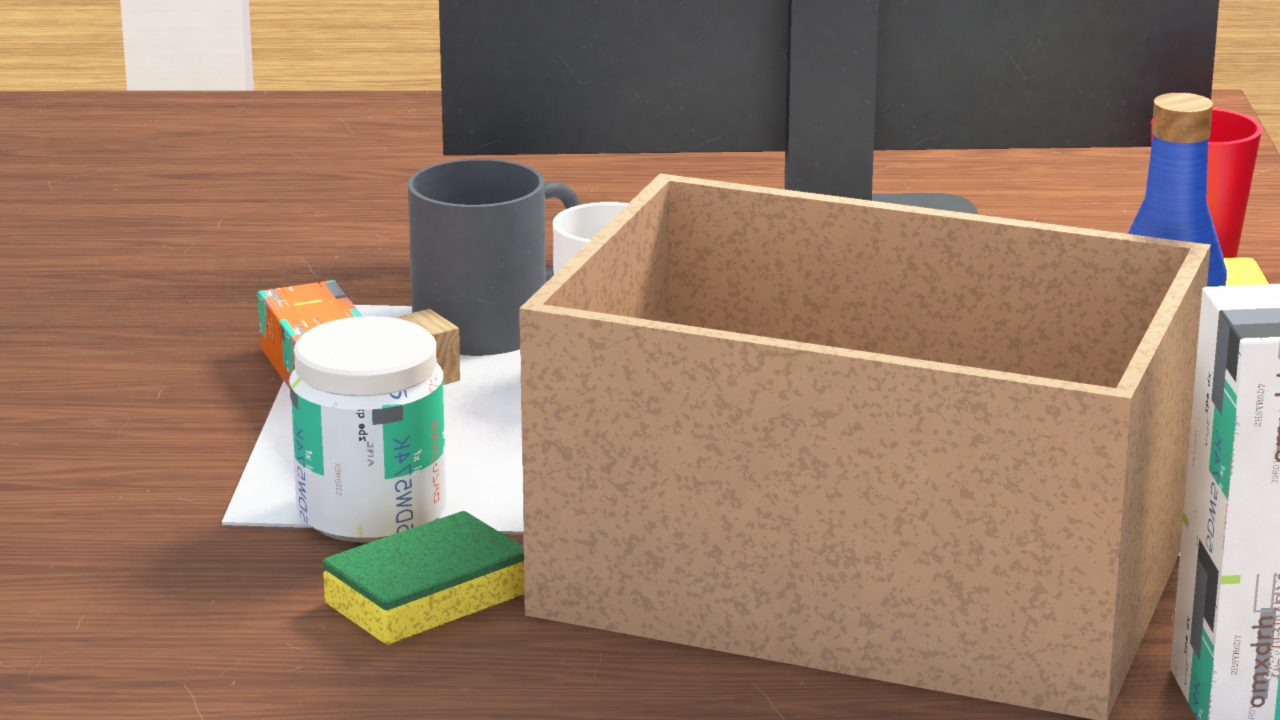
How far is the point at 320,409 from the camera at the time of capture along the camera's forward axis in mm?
1534

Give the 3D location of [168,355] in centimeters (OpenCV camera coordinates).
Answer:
(-28.9, -0.3, 179.6)

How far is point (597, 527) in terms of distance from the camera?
4.780 ft

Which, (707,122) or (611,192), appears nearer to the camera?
(707,122)

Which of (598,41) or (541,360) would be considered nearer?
(541,360)

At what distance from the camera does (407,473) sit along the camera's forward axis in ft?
5.09

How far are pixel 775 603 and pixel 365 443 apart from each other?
0.801 feet

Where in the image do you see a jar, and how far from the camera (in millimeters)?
(367,428), 1532 millimeters

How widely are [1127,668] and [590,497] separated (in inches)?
10.90

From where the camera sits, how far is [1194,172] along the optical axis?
151.8 centimetres

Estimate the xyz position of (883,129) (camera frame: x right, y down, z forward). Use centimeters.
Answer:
(15.9, -15.0, 191.1)

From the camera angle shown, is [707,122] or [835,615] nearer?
[835,615]

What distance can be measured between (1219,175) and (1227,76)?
10.836ft

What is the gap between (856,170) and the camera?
189.4 centimetres

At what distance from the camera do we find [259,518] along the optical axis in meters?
1.59

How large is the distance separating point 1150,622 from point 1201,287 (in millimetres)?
172

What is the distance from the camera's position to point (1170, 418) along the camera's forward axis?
4.770 ft

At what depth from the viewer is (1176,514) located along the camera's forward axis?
152.3 centimetres

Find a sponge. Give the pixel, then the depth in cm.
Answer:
(424, 576), 148.0 cm
